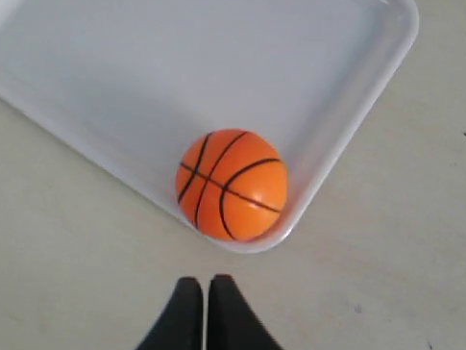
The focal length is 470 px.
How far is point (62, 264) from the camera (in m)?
0.283
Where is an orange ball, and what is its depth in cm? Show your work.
Pixel: (233, 185)
Opposite edges: (175, 185), (287, 185)
Size in pixels = 287 − 175 = 112 px
Real size ≈ 5.6 cm
Depth = focal length × real size / size in pixels = 470 × 5.6 / 112 = 23.5 cm
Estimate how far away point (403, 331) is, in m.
0.252
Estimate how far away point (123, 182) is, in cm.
29.1
